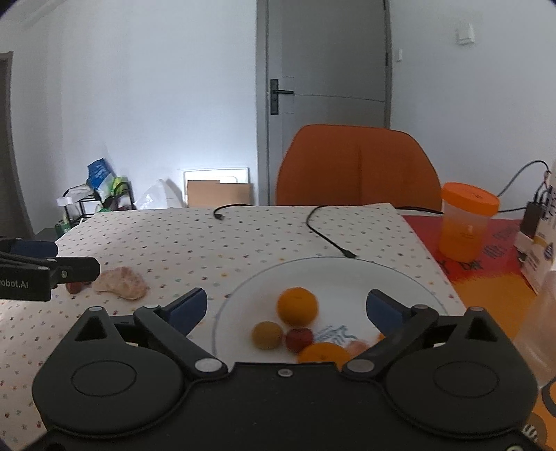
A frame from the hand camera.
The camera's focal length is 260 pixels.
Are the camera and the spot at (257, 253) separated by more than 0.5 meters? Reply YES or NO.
NO
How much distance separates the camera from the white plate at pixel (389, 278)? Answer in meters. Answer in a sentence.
Seen from the camera, the white plate at pixel (389, 278) lies at a depth of 0.259 meters.
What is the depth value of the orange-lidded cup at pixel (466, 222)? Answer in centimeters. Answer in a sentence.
The camera is separated from the orange-lidded cup at pixel (466, 222) by 31.4 centimeters.
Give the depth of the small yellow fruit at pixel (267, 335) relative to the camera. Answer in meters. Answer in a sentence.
Measured from the camera, the small yellow fruit at pixel (267, 335) is 0.207 meters away.
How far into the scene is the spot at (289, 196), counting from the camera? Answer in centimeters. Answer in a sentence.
The camera sees the spot at (289, 196) at a depth of 66.3 centimeters.
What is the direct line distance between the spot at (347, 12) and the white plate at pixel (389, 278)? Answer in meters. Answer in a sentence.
Going straight from the spot at (347, 12) to the white plate at pixel (389, 278) covers 1.780 meters.
